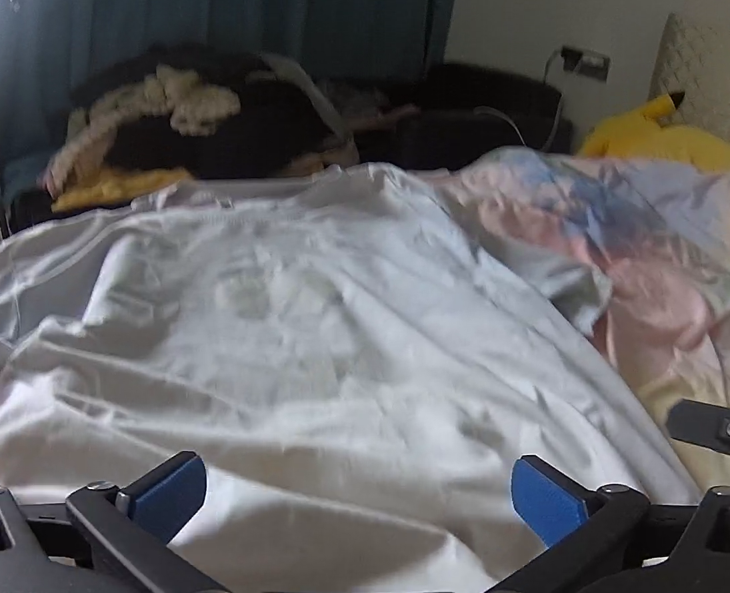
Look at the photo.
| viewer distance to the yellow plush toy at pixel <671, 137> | 83.9 cm |
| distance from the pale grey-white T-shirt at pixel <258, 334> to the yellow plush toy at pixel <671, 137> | 92.1 cm |
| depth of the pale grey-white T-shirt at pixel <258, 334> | 35.9 cm |
